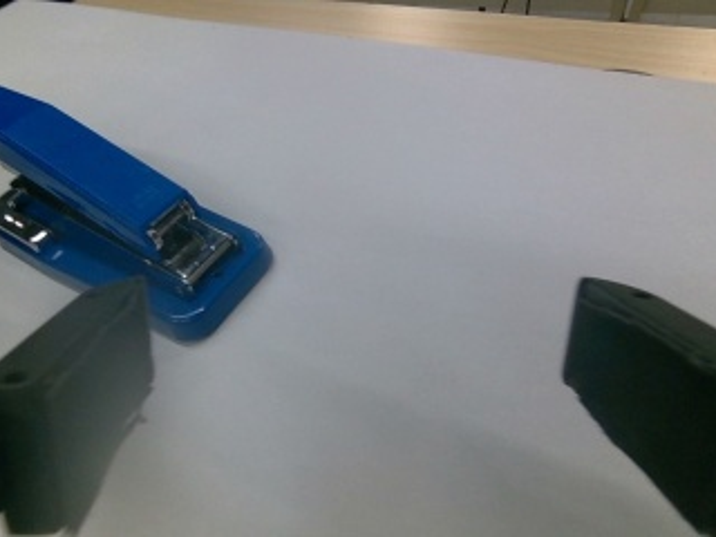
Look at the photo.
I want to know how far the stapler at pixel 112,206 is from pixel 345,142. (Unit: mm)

About 114 mm

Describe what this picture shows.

The picture shows a blue stapler at the left on a white surface, seen between and beyond the dark fingers of a gripper, with a strip of light wood in the background.

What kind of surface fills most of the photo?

A smooth white tabletop or sheet

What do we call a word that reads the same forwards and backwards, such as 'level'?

It is called a palindrome.

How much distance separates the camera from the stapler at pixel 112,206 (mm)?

About 154 mm

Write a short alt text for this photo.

A blue stapler rests on a white surface, with two dark gripper fingers in the foreground.

